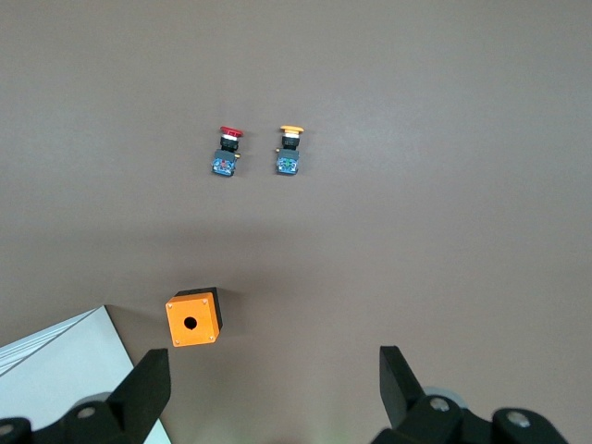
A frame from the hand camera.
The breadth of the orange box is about 9 cm.
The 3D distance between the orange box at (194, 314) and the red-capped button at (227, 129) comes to 31 cm.
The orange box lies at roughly 59 cm from the camera.
